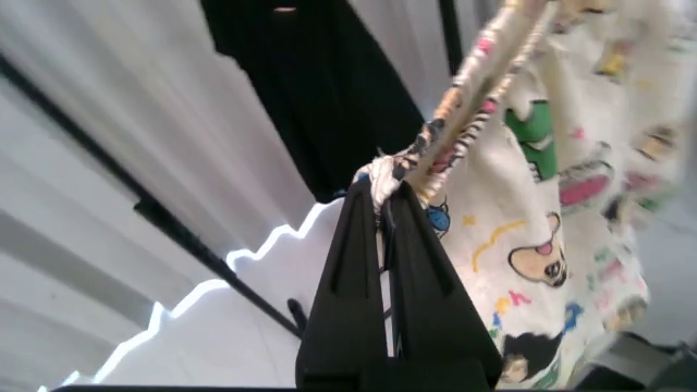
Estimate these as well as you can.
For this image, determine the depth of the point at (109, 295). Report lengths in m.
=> 1.192m
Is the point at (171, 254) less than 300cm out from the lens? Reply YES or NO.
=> YES
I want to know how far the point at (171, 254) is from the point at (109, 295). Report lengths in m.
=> 0.245m
